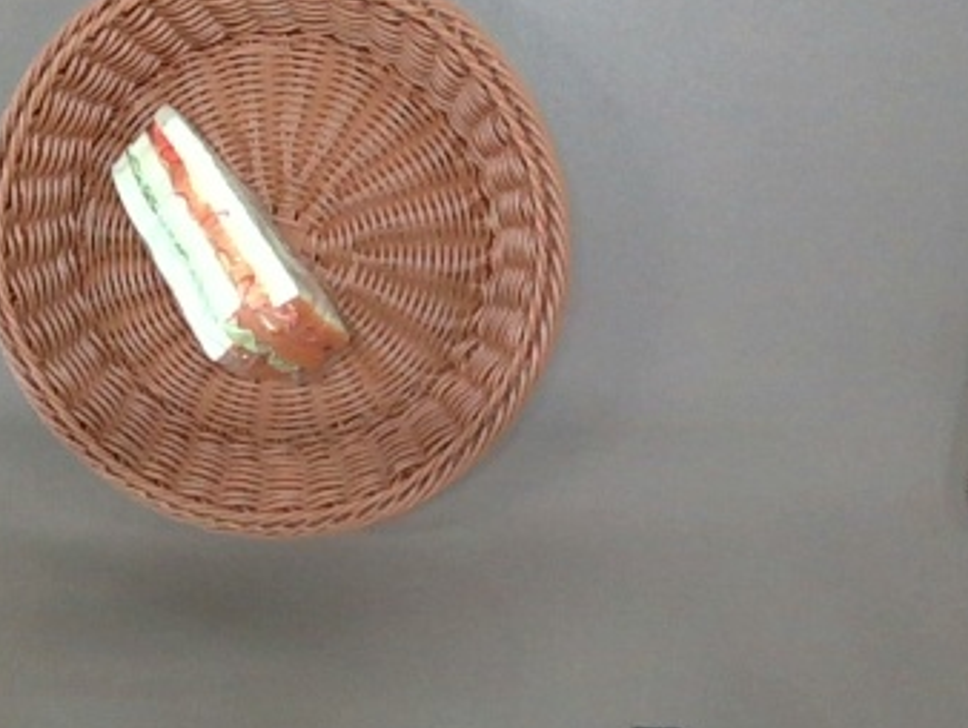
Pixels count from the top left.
Prompt: Name the smaller of the two real objects: the basket at <339, 81> or the sandwich.
1: the sandwich 2: the basket
Response: 1

Prompt: Assuming the camera doesn't move, which way should the sandwich be pushed sideways so it sits in the horizontal centre of the image?
1: left 2: right
Response: 2

Prompt: In the image, going from the basket at <339, 81> to the sandwich, is the direction up or down?
1: up 2: down
Response: 2

